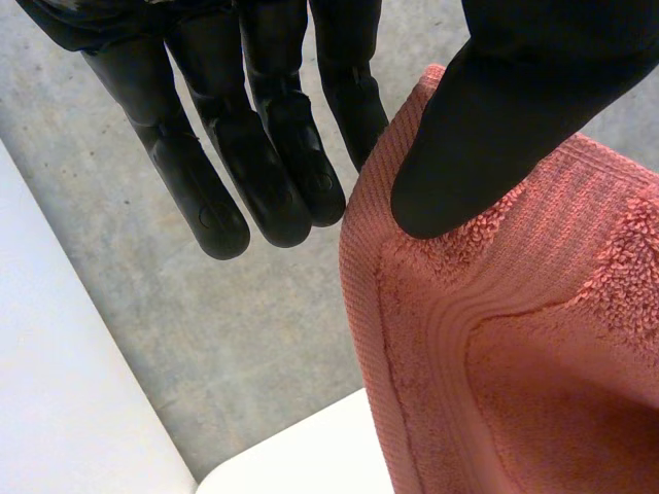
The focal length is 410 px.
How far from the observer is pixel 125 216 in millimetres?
659

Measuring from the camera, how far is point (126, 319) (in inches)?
26.33

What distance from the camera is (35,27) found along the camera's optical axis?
62.4cm

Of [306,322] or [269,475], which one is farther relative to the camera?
[306,322]

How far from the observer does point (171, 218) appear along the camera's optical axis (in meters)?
0.667

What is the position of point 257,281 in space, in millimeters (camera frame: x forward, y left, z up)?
(691, 124, -53)

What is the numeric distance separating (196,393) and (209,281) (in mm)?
196

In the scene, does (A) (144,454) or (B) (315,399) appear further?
(B) (315,399)

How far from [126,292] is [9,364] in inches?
9.46

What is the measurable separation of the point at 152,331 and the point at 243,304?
157mm

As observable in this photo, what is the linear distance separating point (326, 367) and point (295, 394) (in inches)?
2.88

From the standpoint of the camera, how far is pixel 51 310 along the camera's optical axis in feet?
1.783

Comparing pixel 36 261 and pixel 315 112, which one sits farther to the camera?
pixel 315 112

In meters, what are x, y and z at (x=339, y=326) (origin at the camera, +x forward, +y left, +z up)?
(0.711, -0.015, -0.134)

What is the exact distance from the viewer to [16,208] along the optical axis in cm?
57.5

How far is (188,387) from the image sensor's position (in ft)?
2.258

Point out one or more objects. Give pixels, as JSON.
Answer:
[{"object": "orange towel", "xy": [495, 359]}]

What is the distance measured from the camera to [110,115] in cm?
64.5
